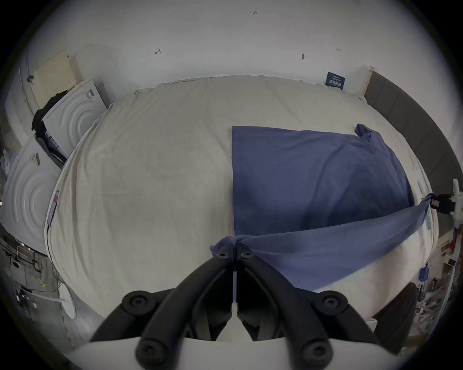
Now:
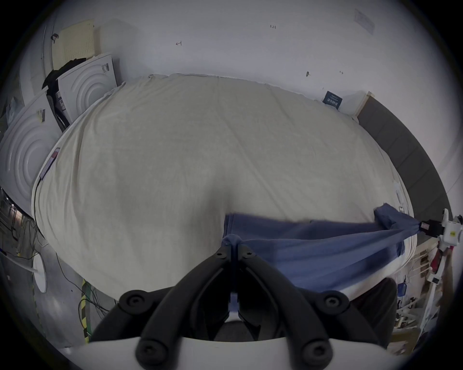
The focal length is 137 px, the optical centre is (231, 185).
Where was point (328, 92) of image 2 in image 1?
[329, 73]
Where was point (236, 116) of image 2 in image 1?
[230, 130]
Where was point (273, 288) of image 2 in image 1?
on the gripper
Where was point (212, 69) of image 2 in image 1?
[198, 70]
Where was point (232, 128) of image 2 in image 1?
[225, 152]
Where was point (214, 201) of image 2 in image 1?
hidden
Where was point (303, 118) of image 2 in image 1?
[311, 113]
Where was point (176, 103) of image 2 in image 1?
[158, 125]
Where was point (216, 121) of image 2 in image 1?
[205, 143]
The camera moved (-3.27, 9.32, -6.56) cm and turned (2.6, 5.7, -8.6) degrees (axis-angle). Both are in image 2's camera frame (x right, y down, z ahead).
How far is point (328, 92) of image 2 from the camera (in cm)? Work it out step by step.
In image 1: (329, 73)
Lens distortion: too large to triangulate
Depth by eye ~ 77.8 cm
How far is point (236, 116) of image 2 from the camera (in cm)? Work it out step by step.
In image 1: (230, 130)
Lens distortion: too large to triangulate
Depth by eye ~ 39.6 cm
